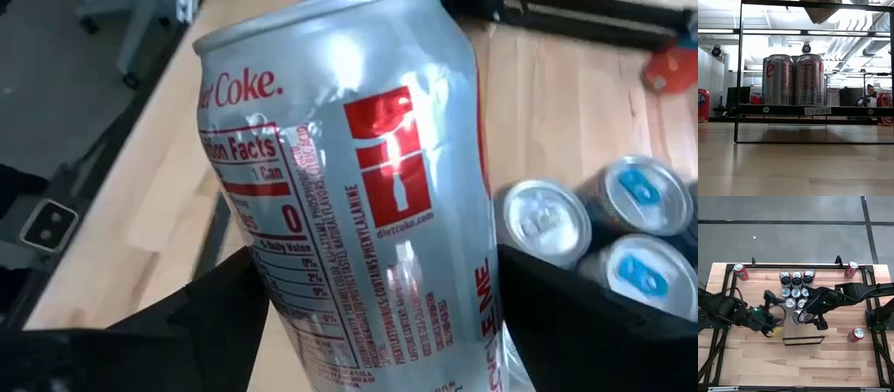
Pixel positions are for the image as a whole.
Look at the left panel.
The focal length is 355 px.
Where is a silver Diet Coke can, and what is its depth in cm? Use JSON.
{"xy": [360, 207], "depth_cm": 6.5}
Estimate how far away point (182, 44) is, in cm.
47.8
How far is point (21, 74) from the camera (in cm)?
145.1
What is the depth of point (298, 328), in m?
0.083
